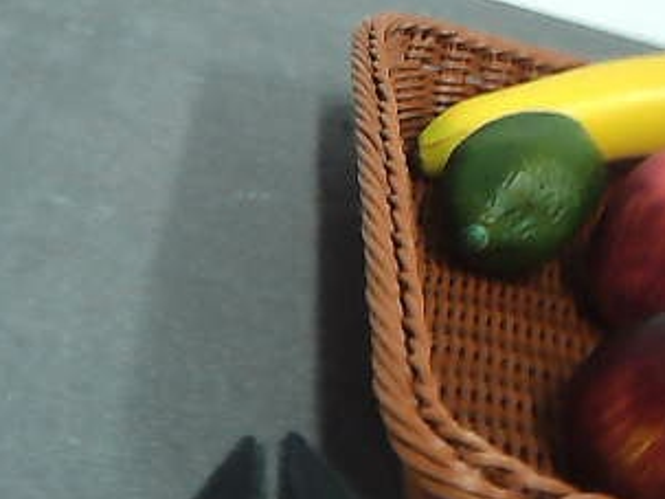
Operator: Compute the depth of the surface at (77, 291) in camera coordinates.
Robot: The depth is 12.6 inches.
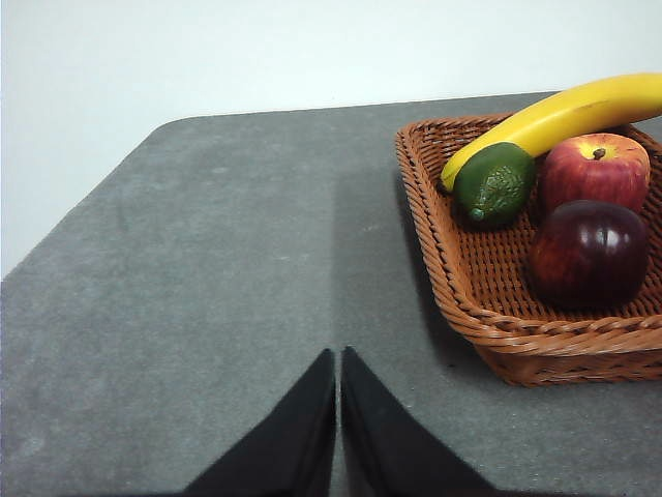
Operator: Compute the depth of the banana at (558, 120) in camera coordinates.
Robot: The depth is 15.1 inches.
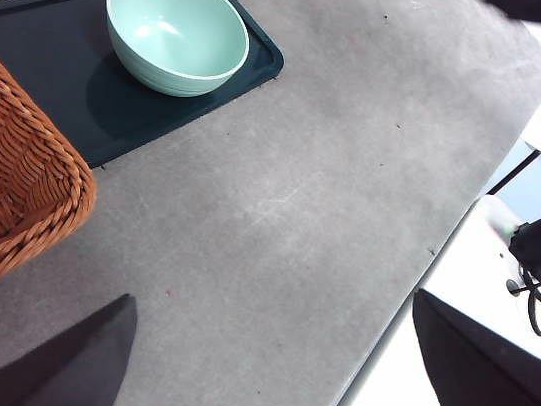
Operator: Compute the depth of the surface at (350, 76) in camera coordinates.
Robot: The depth is 21.7 inches.
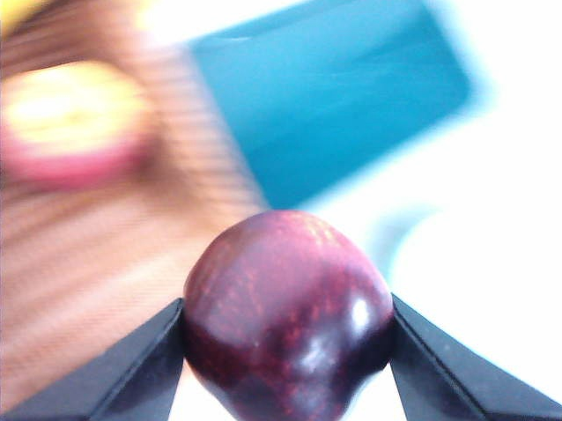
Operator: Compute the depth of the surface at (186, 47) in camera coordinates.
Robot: The depth is 12.2 inches.
